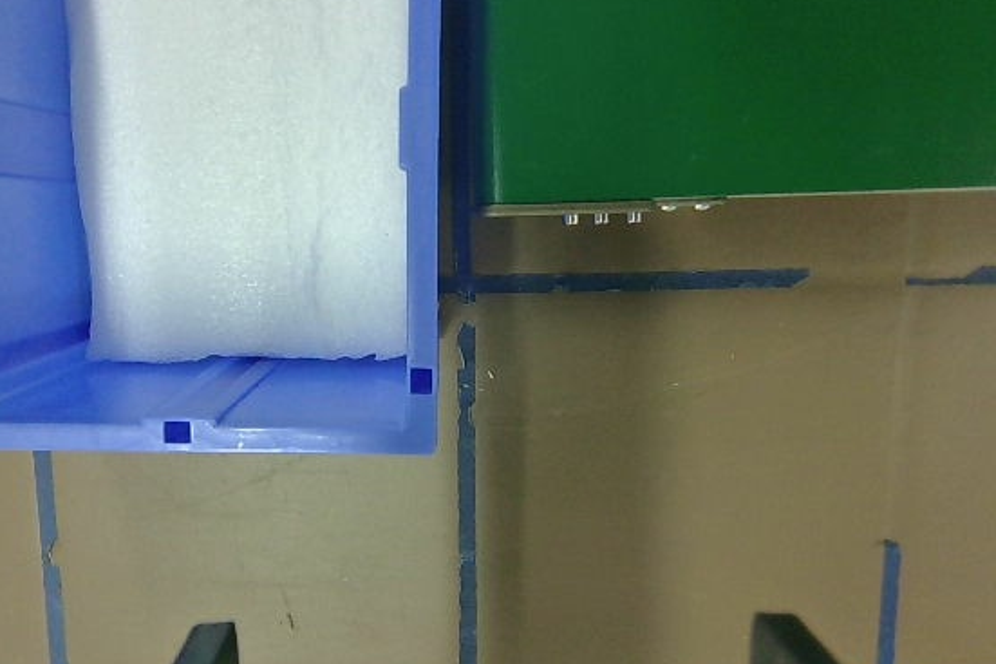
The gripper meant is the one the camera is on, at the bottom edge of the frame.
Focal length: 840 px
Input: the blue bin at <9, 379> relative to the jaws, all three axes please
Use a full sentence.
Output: Go 19.6 cm to the left, 1.5 cm up and 21.1 cm forward.
